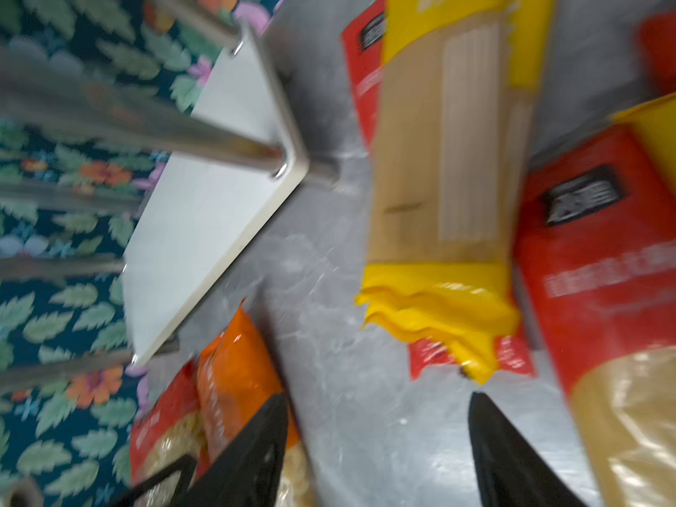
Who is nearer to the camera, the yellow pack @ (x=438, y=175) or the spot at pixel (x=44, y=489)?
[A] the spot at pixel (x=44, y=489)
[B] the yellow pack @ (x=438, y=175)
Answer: B
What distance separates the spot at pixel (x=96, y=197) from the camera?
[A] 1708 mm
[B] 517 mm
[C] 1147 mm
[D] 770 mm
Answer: D
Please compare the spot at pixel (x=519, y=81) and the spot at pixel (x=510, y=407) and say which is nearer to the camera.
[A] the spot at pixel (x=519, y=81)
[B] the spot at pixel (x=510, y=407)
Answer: A
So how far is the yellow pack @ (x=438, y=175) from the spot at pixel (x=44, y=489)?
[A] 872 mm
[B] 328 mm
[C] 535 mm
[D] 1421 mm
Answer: A
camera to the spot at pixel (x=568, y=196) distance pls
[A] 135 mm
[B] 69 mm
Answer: A
